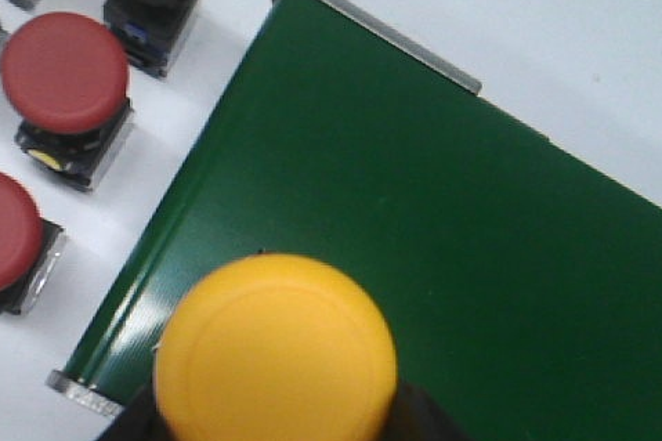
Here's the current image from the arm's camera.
Could you check which is nearer to the camera, the yellow button located at (274, 368) or the red button located at (62, 64)?

The yellow button.

Does the red button located at (62, 64) fit in 2 inches of space side to side? (yes/no)

Yes.

